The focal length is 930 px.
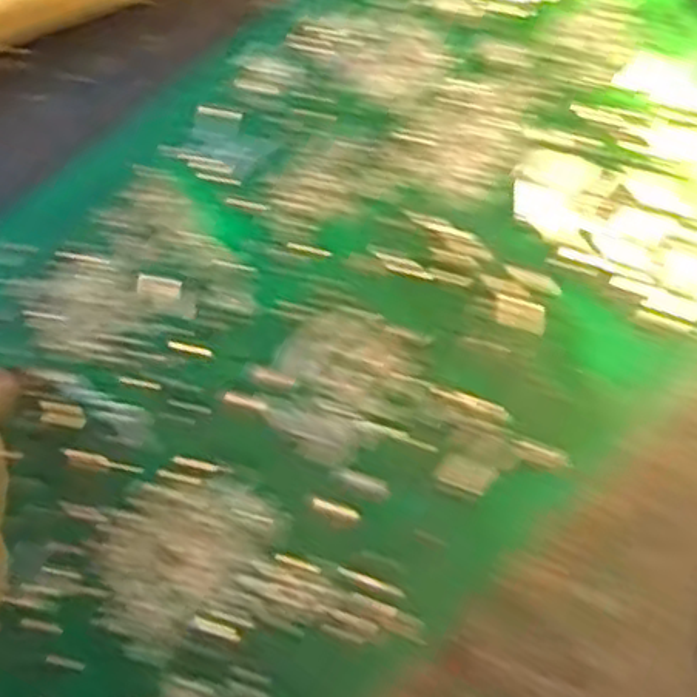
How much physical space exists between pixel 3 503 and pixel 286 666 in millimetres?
80

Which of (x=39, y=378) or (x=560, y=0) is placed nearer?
(x=39, y=378)

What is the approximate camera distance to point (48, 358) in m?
0.25

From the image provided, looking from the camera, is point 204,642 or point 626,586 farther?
point 626,586

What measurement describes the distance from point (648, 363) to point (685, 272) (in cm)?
2.8

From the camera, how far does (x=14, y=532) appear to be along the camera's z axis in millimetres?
241

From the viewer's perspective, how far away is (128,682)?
9.46 inches

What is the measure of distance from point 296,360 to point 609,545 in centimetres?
11.1

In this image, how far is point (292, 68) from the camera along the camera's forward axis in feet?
0.88

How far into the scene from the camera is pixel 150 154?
0.860 ft

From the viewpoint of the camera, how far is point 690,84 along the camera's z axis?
0.912 feet

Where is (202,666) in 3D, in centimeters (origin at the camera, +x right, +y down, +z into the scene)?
(-3.6, 7.5, 24.2)

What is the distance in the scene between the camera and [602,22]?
0.901 ft

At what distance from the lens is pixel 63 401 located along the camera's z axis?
0.813ft

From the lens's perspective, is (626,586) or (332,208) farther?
(626,586)

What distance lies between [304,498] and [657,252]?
0.12 meters

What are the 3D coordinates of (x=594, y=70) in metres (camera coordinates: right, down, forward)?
(0.072, -0.082, 0.274)

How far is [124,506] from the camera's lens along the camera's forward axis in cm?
24.7

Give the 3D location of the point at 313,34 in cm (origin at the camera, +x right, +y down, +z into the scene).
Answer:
(-1.0, -9.4, 27.1)

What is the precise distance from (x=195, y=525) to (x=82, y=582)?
0.101 feet

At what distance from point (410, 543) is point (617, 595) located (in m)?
0.08
